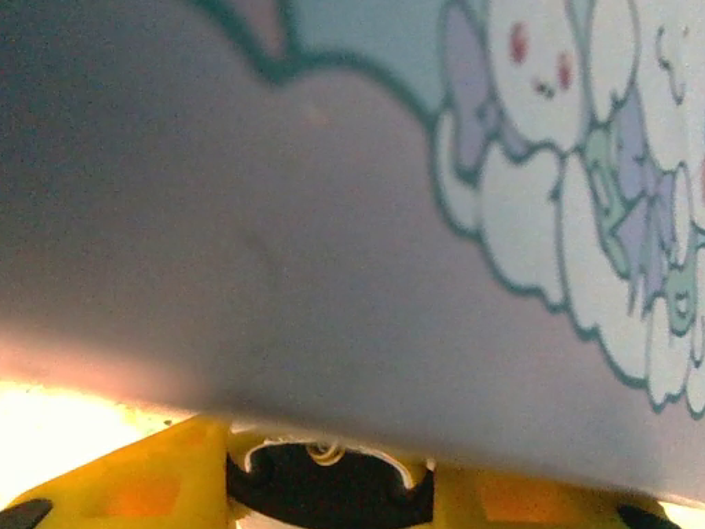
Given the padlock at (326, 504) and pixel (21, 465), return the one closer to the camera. The padlock at (326, 504)
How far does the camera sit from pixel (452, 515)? 6.4 cm
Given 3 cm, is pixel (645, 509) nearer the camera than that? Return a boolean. False
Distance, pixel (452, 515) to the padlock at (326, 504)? 2.0 cm
